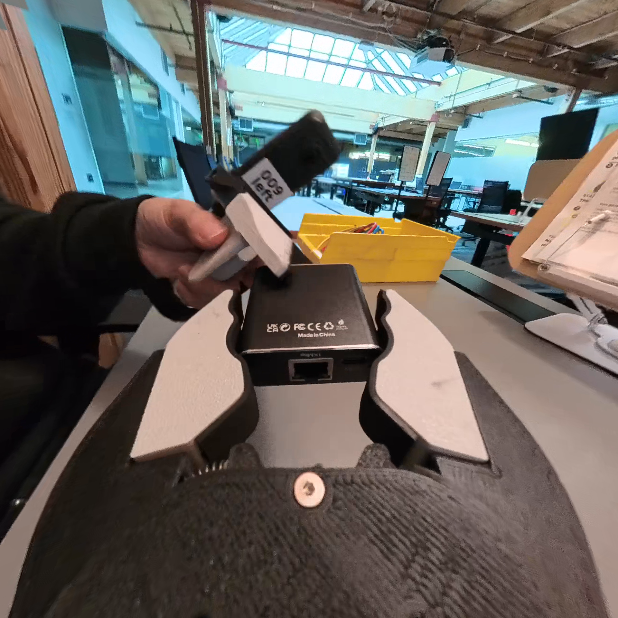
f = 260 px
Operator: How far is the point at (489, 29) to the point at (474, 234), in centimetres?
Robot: 472.5 centimetres
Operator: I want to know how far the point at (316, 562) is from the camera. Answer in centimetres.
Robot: 4.1 centimetres
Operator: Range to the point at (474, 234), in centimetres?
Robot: 208.2 centimetres
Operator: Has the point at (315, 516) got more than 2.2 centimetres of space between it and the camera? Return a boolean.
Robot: True
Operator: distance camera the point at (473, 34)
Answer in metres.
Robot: 4.467 metres
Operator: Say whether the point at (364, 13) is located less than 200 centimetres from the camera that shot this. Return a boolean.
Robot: False
